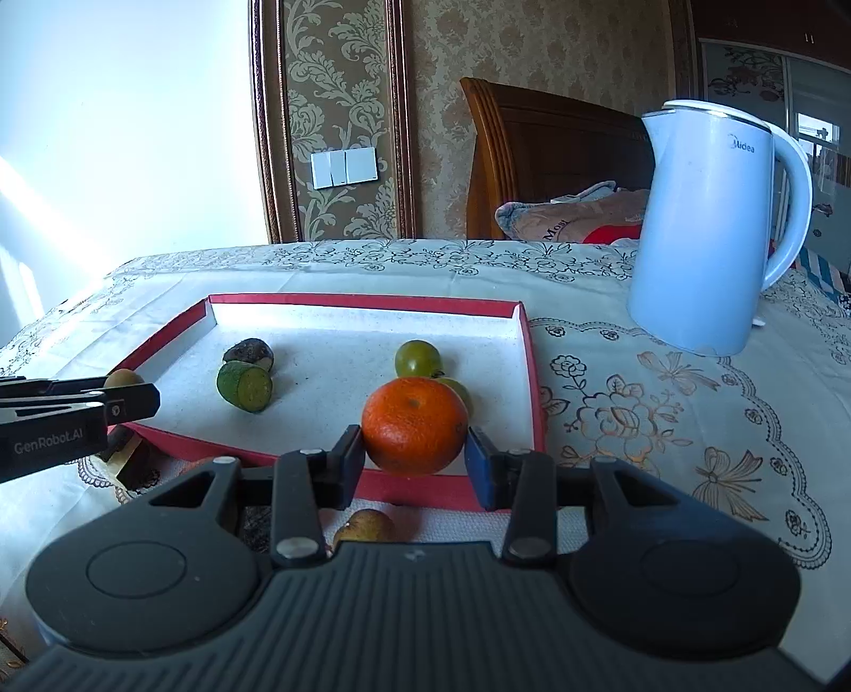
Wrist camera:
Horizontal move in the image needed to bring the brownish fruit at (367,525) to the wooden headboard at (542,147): right.
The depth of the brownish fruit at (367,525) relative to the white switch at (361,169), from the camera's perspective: closer.
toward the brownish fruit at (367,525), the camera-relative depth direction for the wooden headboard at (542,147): closer
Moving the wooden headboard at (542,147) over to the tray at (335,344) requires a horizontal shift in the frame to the left.
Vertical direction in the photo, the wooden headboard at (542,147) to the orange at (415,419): down.
